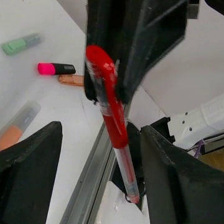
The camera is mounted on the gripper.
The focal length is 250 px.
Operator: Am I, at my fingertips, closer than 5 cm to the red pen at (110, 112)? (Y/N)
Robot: Y
